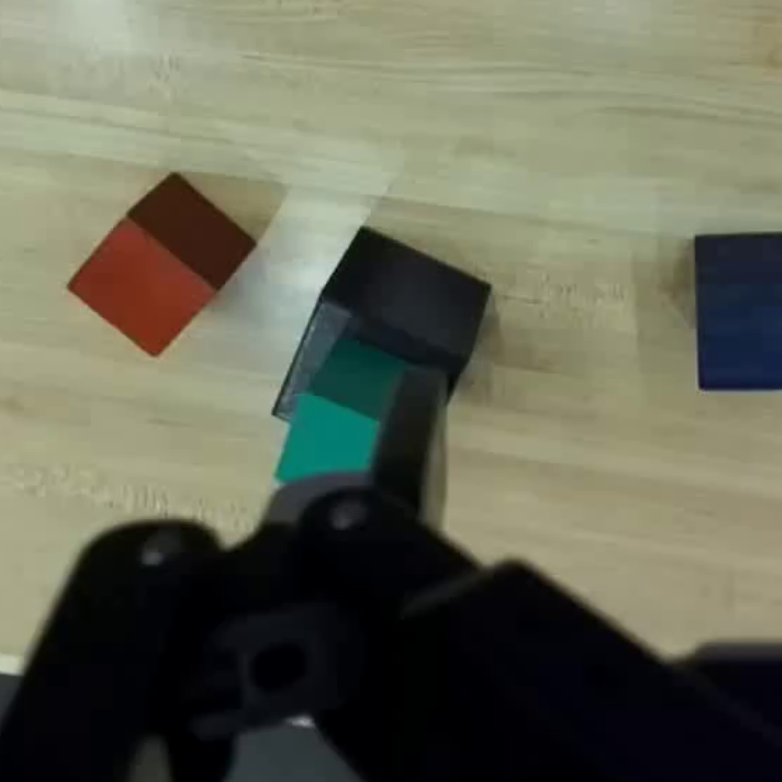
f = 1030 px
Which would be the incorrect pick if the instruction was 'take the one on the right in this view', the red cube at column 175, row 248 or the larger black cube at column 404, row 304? the red cube
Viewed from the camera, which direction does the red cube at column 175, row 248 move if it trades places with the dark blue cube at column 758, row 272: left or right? right
